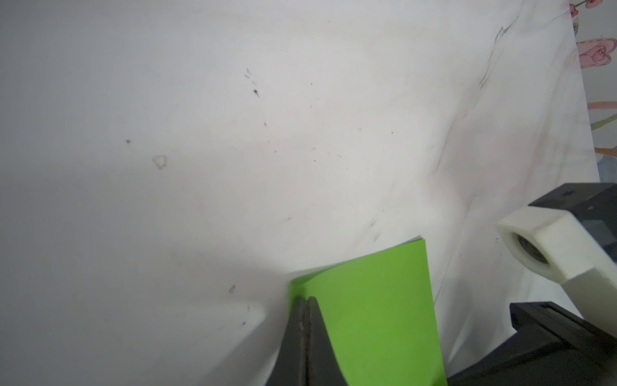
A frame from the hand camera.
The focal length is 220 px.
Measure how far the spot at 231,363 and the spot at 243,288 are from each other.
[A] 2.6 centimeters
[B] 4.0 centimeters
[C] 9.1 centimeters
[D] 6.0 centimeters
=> A
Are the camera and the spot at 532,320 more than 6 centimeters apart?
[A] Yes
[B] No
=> A
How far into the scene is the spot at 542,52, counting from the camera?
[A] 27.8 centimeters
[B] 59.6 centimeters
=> A
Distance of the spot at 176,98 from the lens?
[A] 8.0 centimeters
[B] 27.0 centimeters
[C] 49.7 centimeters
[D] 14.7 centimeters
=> A
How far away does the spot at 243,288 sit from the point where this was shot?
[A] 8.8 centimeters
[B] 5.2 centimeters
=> A
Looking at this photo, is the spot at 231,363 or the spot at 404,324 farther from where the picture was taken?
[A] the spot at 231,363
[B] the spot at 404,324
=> B
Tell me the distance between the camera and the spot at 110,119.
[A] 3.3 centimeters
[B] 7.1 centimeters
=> B
